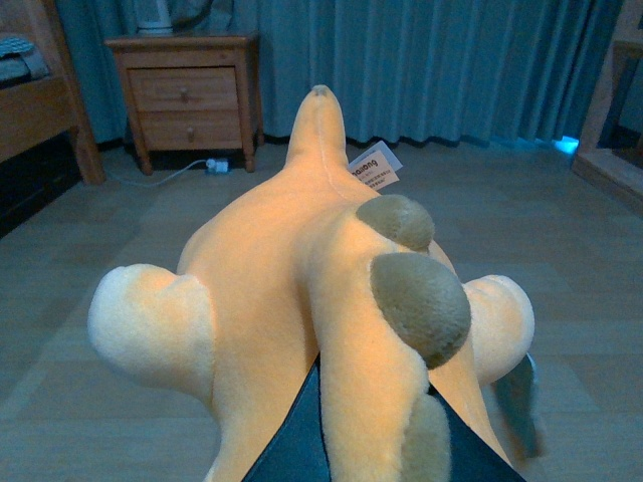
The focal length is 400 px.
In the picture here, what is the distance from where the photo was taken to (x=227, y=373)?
0.424ft

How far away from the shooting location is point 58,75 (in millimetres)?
1348

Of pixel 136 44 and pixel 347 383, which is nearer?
pixel 347 383

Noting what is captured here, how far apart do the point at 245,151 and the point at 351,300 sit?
5.085 feet

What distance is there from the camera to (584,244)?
3.795 ft

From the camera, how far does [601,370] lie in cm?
78.4

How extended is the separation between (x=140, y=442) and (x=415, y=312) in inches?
29.05

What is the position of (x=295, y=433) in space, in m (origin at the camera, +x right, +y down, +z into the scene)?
(-0.004, 0.031, 0.065)

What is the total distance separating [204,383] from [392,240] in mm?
87

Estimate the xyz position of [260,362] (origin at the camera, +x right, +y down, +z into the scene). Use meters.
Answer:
(-0.019, 0.036, 0.122)

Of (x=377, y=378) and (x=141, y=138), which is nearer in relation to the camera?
(x=377, y=378)

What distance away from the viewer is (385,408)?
62 millimetres

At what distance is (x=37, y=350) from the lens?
83.3cm

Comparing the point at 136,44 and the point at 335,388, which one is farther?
the point at 136,44

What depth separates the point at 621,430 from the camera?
67.9 cm

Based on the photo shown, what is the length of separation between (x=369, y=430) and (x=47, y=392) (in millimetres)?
897

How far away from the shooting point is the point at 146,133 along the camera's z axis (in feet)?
4.972

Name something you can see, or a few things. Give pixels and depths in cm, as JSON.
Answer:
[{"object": "orange plush", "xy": [290, 272], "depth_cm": 12.1}]
